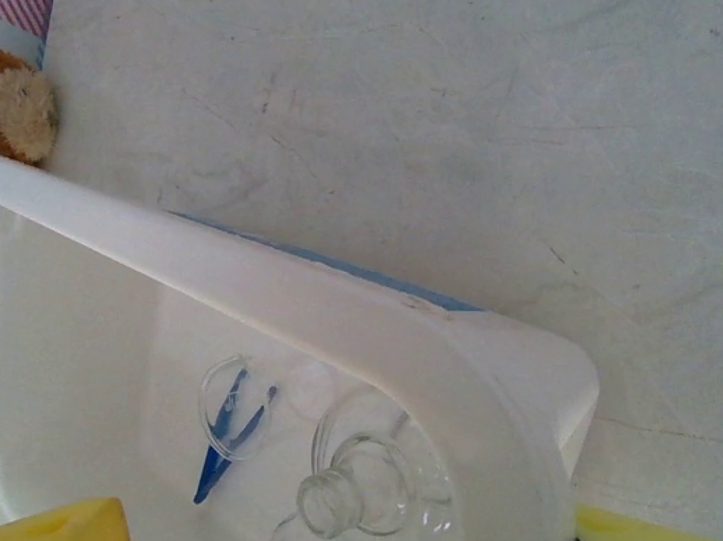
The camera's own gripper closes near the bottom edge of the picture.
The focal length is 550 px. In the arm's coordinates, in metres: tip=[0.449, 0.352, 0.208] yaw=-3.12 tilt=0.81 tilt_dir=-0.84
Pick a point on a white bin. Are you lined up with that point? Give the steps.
White bin: at (52, 317)
Spot straight below the gripper: (553, 437)
Gap right in the image ≈ -0.263 m
Gap up in the image ≈ 0.068 m
Image right, in the arm's axes = (cos(yaw), sin(yaw)) = (cos(-3.12), sin(-3.12)) = (-1.000, -0.022)
Image up, in the arm's axes = (-sin(yaw), cos(yaw)) = (0.022, -1.000)
Move = gap right · image right + gap up · image up = -0.263 · (-1.000, -0.022) + 0.068 · (0.022, -1.000) = (0.264, -0.062) m
Goal = tip + move = (0.449, 0.352) + (0.264, -0.062) = (0.713, 0.290) m
Distance to move = √(0.264² + (-0.062)²) = 0.271 m
Lined up (within 0.02 m)? 0.271 ≥ 0.02, so no
